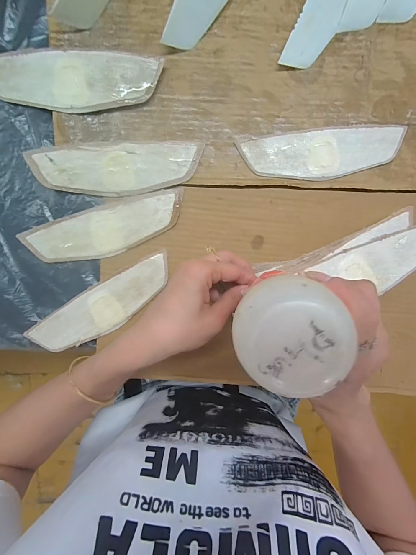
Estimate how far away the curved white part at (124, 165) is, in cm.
27.8
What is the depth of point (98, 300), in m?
0.296
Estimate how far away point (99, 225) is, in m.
0.284
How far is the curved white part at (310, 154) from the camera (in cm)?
28.8
